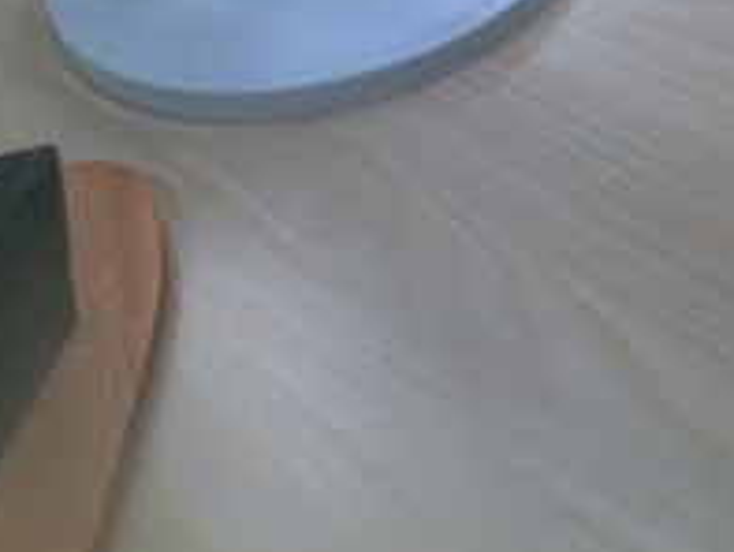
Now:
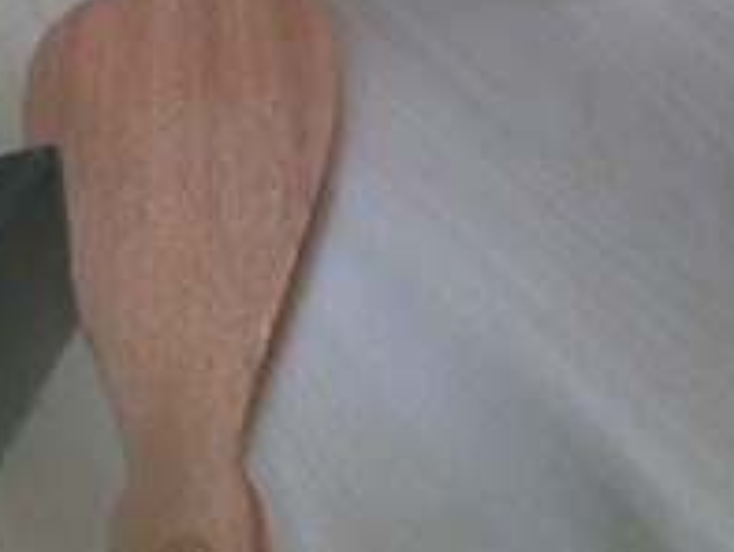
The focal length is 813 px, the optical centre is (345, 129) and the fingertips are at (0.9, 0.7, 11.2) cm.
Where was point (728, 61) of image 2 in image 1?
[510, 175]
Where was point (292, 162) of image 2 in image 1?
[122, 342]
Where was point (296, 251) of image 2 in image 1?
[125, 428]
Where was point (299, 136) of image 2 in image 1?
[128, 316]
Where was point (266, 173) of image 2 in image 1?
[99, 357]
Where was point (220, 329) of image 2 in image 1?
[56, 511]
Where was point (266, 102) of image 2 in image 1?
[99, 289]
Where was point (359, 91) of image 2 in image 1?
[188, 261]
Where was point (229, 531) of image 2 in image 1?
out of view
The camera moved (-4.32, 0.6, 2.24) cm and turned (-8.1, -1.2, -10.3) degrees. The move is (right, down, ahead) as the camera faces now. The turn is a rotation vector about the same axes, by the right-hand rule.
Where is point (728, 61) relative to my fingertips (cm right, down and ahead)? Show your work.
Same point in image 1: (510, 175)
Lens distortion: small
Corrected for the turn = (510, 175) rotated by (8.1, 1.2, 10.3) degrees = (527, 91)
Disparity in x = 527 − 728 = -201 px
Pixels from centre = 527 − 345 = 182 px
Depth = (focal length × move right − pixels from centre × move ahead) ÷ disparity = (813 × (-4.32) − 182 × 2.24) ÷ (-201) = (-3512.16 − 407.68) ÷ (-201) = -3919.84 ÷ (-201) = 19.5 cm
Right of the camera = (x − centre x) × depth ÷ focal length = (728 − 345) × 19.5 ÷ 813 = 9.2 cm
Down from the camera = (y − centre y) × depth ÷ focal length = (61 − 129) × 19.5 ÷ 813 = -1.6 cm
From the fingertips = (right, down, depth) − fingertips = (9.2, -1.6, 19.5) − (0.9, 0.7, 11.2) = (8.3, -2.3, 8.3) cm
Between the fingers? no
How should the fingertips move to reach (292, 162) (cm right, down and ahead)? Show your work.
Same point in image 1: (122, 342)
Lens distortion: small
Corrected for the turn = (122, 342) rotated by (8.1, 1.2, 10.3) degrees = (122, 182)
Disparity in x = 122 − 292 = -170 px
Pixels from centre = 122 − 345 = -223 px
Depth = (focal length × move right − pixels from centre × move ahead) ÷ disparity = (813 × (-4.32) − (-223) × 2.24) ÷ (-170) = (-3512.16 − (-499.52)) ÷ (-170) = -3012.64 ÷ (-170) = 17.7 cm
Right of the camera = (x − centre x) × depth ÷ focal length = (292 − 345) × 17.7 ÷ 813 = -1.2 cm
Down from the camera = (y − centre y) × depth ÷ focal length = (162 − 129) × 17.7 ÷ 813 = 0.7 cm
From the fingertips = (right, down, depth) − fingertips = (-1.2, 0.7, 17.7) − (0.9, 0.7, 11.2) = (-2.1, 0.0, 6.5) cm
Between the fingers? no
